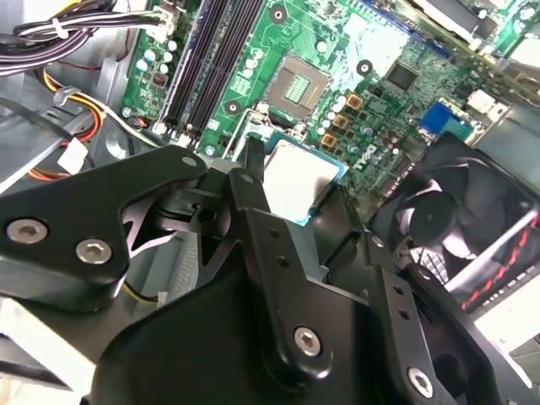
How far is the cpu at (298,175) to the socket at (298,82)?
Approx. 5.3 in
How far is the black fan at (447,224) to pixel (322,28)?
Approx. 6.2 in
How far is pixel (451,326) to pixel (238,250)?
Approx. 2.7 in
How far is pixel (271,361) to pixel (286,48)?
Approx. 9.1 in
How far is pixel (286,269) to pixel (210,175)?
Approx. 2.0 in
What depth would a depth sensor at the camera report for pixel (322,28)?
Approx. 9.3 in
